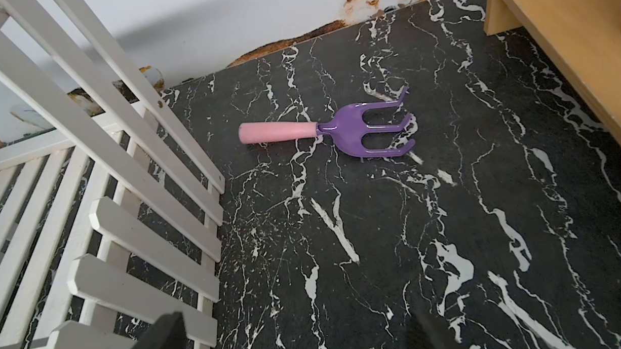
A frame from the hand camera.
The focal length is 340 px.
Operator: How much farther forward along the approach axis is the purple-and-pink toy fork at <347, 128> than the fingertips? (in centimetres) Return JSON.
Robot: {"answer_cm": 29.6}
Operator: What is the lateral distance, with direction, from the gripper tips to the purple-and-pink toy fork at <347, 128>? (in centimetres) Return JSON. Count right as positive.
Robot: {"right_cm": 5.5}
